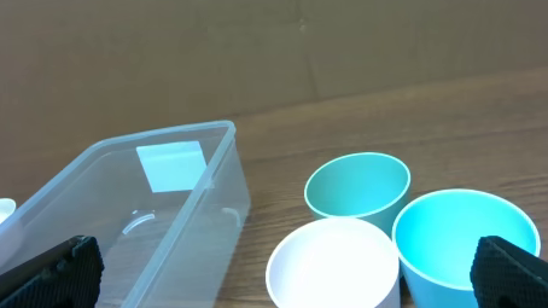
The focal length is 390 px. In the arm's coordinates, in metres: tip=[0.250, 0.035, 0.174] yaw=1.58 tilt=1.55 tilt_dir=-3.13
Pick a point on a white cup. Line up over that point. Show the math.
White cup: pixel (334, 263)
Going straight down, the gripper lands: below the image
Gap right in the image: about 0.002 m
Gap up in the image: about 0.104 m
Image right, in the arm's axes = (cos(yaw), sin(yaw)) = (cos(1.58), sin(1.58)) = (-0.009, 1.000)
Image up, in the arm's axes = (-sin(yaw), cos(yaw)) = (-1.000, -0.009)
Move = gap right * image right + gap up * image up = 0.002 * (-0.009, 1.000) + 0.104 * (-1.000, -0.009) = (-0.104, 0.001) m
Target = tip + move = (0.250, 0.035) + (-0.104, 0.001) = (0.146, 0.036) m
Length of the move = sqrt((-0.104)^2 + 0.001^2) = 0.104 m
Lined up before moving (within 0.02 m)? 0.104 >= 0.02, so no
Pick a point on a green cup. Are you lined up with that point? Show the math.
Green cup: pixel (359, 185)
Going straight down, the gripper lands: below the image
Gap right in the image: about 0.030 m
Gap up in the image: about 0.199 m
Image right, in the arm's axes = (cos(yaw), sin(yaw)) = (cos(1.58), sin(1.58)) = (-0.009, 1.000)
Image up, in the arm's axes = (-sin(yaw), cos(yaw)) = (-1.000, -0.009)
Move = gap right * image right + gap up * image up = 0.030 * (-0.009, 1.000) + 0.199 * (-1.000, -0.009) = (-0.199, 0.028) m
Target = tip + move = (0.250, 0.035) + (-0.199, 0.028) = (0.051, 0.063) m
Length of the move = sqrt((-0.199)^2 + 0.028^2) = 0.201 m
Lined up (within 0.02 m)? 0.201 >= 0.02, so no
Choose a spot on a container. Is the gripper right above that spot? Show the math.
Container: pixel (152, 195)
Going straight down, the gripper lands: below the image
Gap right in the image: about -0.206 m
Gap up in the image: about 0.308 m
Image right, in the arm's axes = (cos(yaw), sin(yaw)) = (cos(1.58), sin(1.58)) = (-0.009, 1.000)
Image up, in the arm's axes = (-sin(yaw), cos(yaw)) = (-1.000, -0.009)
Move = gap right * image right + gap up * image up = -0.206 * (-0.009, 1.000) + 0.308 * (-1.000, -0.009) = (-0.306, -0.209) m
Target = tip + move = (0.250, 0.035) + (-0.306, -0.209) = (-0.056, -0.174) m
Length of the move = sqrt((-0.306)^2 + (-0.209)^2) = 0.371 m
Lined up (within 0.02 m)? 0.371 >= 0.02, so no
